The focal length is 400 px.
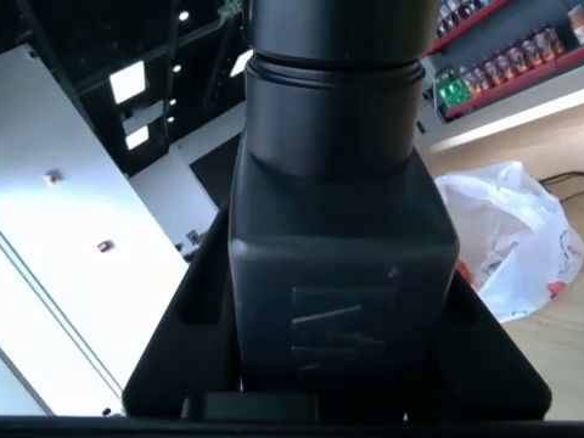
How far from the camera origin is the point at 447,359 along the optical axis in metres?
0.07

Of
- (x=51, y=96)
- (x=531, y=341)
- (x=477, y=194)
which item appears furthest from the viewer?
(x=51, y=96)

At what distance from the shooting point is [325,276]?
6.2cm

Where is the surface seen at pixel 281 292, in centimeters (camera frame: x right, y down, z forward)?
(-0.2, 1.2, 6.4)

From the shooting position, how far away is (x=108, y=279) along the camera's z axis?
3.02 m

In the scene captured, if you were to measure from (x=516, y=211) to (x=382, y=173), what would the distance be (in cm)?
59.2

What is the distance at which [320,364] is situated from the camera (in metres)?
0.07

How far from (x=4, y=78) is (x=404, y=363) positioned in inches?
156.69

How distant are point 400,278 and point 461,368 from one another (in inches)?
0.90

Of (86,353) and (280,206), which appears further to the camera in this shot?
(86,353)

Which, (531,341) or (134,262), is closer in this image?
(531,341)

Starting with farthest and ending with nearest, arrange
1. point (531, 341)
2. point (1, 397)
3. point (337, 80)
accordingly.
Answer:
point (1, 397) > point (531, 341) > point (337, 80)

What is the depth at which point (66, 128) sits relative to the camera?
321.0 cm

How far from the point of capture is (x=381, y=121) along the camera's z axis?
6.6cm

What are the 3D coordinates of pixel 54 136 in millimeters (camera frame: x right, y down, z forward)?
(-1935, -667, 3186)

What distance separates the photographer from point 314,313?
66 millimetres

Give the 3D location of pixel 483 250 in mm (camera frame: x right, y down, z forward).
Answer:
(311, 51, 653)

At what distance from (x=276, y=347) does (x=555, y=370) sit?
17.39 inches

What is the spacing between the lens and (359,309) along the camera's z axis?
0.07m

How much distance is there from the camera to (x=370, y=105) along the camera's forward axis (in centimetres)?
6.4

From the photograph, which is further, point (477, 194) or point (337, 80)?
point (477, 194)

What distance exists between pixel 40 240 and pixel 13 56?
1.54 m

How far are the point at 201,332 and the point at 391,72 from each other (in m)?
0.06
